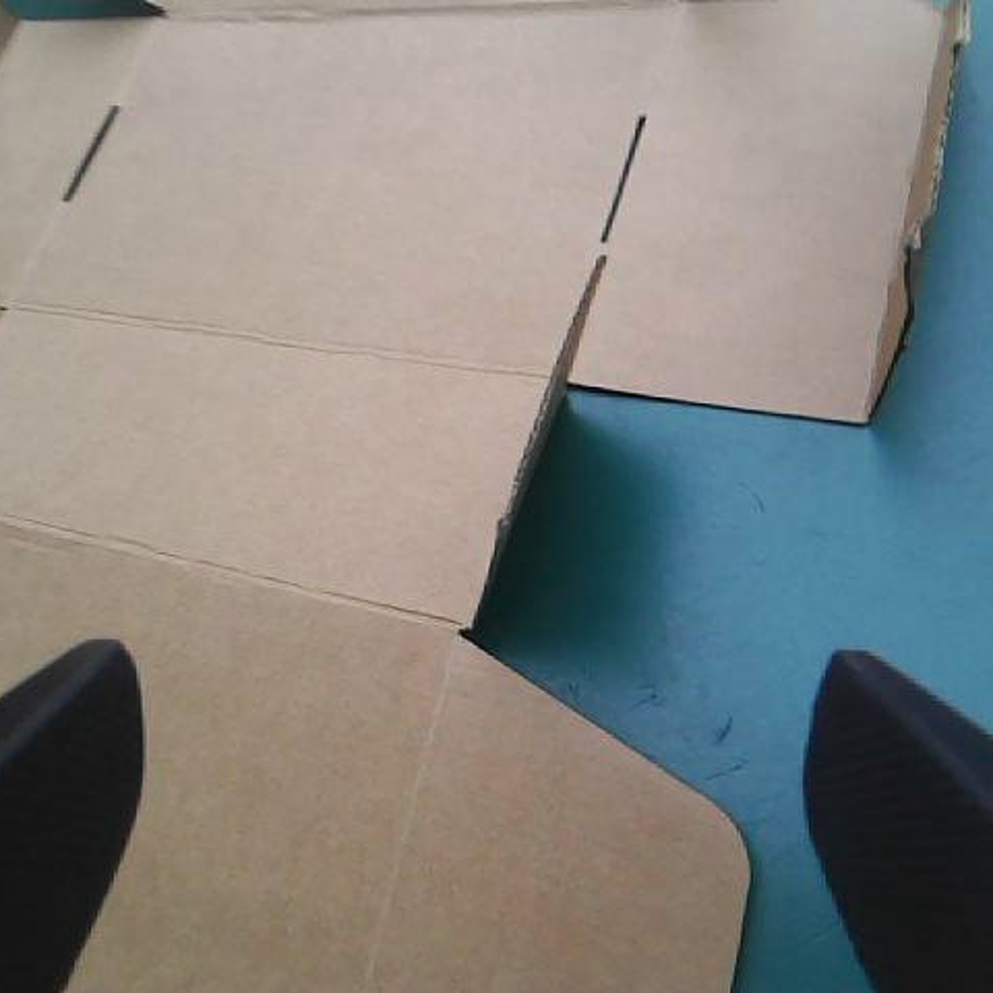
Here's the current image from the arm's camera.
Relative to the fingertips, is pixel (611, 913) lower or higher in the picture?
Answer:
lower
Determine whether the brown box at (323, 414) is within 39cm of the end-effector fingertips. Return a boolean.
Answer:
true
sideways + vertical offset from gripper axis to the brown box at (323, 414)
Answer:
5.6cm left, 5.4cm down
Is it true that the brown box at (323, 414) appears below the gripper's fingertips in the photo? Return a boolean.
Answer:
false
